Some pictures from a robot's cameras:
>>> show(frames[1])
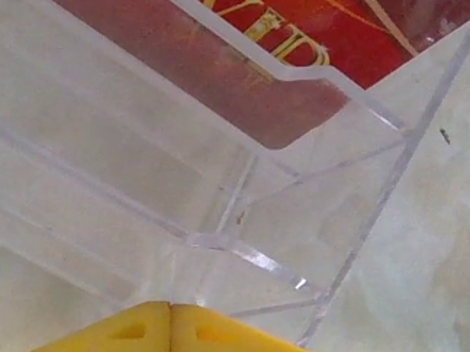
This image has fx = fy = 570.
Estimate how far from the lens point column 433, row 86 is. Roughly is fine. around 19 centimeters
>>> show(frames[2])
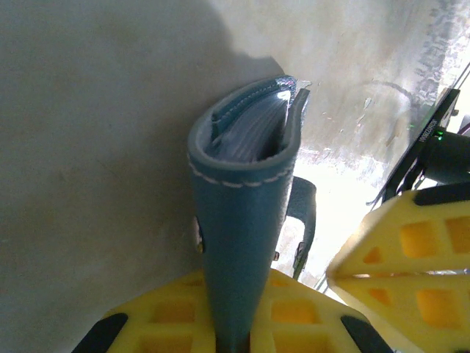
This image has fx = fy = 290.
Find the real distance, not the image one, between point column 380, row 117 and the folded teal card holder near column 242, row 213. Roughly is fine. around 20 centimeters
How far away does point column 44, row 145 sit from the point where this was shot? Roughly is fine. around 6 centimeters
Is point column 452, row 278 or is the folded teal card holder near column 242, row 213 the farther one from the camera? point column 452, row 278
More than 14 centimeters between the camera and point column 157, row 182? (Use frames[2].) nope
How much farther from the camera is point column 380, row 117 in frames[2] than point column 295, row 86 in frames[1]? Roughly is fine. 10 centimeters
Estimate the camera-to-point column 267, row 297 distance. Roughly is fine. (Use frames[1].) around 16 centimeters
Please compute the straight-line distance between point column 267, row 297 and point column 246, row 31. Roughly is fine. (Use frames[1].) around 9 centimeters
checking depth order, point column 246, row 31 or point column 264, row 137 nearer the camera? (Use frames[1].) point column 246, row 31
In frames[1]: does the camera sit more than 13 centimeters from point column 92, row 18 nope
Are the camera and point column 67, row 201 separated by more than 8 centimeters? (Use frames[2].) nope
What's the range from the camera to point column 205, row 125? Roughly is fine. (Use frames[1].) around 15 centimeters
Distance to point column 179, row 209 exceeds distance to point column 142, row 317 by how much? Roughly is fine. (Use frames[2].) around 3 centimeters
